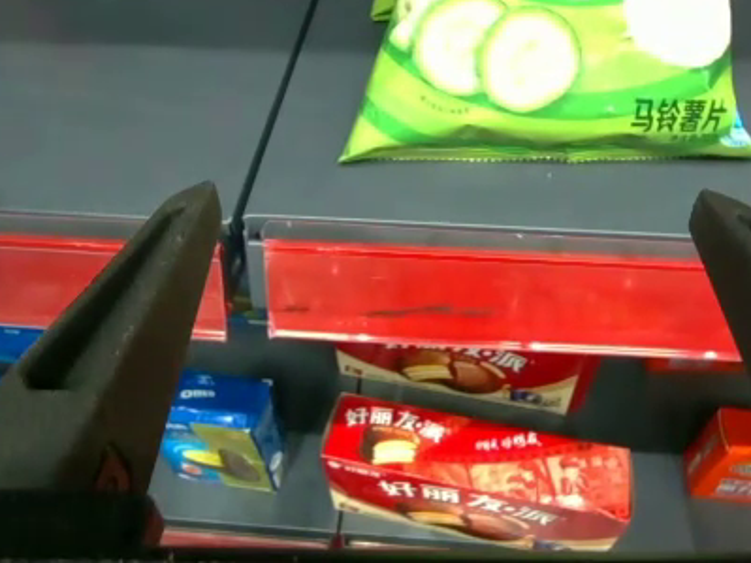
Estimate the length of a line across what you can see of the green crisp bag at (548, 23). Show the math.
Actual size: about 12.1 cm
Opposite edges: (390, 23), (729, 23)
Apparent size = 729 - 390 = 339 px
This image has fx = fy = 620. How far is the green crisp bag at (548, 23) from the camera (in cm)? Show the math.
Distance from the camera = focal length * actual size / apparent size = 620 * 12.1 / 339 = 22.1 cm
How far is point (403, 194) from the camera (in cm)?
23.5
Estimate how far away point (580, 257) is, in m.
0.223
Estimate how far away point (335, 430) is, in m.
0.474
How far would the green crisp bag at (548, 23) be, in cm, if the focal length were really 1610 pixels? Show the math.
Distance from the camera = focal length * actual size / apparent size = 1610 * 12.1 / 339 = 57.5 cm
